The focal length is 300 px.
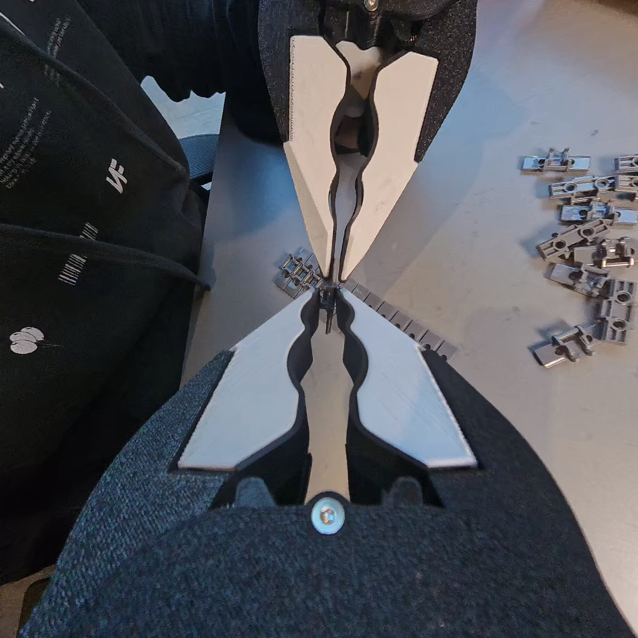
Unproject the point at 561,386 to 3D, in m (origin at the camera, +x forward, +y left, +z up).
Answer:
(0.162, -0.138, -0.038)

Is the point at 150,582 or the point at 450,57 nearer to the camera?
the point at 150,582

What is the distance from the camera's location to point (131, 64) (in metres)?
0.289

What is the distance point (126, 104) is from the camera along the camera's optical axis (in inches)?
10.01

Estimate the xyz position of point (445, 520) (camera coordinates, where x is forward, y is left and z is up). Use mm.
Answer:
(50, -22, -34)

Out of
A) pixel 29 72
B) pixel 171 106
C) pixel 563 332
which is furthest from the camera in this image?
pixel 171 106

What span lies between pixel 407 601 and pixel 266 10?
7.48 inches

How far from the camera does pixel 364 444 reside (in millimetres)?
71

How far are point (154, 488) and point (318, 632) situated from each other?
3.9 cm

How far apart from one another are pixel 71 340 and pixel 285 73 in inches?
7.65

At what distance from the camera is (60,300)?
0.622ft

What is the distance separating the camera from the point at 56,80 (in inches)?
8.17

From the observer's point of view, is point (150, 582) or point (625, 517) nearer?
point (150, 582)

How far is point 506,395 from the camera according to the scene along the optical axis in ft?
0.559

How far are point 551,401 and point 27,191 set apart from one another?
32.4 cm

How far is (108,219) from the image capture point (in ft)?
0.725

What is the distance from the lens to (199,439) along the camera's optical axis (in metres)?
0.069

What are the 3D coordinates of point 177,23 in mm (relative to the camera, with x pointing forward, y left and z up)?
(274, 123, 260)

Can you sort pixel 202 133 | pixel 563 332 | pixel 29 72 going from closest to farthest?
pixel 563 332, pixel 29 72, pixel 202 133

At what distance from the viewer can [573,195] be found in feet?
0.599

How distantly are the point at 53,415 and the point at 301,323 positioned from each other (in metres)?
0.196

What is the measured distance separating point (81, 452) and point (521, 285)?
333 mm

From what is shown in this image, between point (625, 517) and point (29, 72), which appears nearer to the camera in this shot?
point (625, 517)
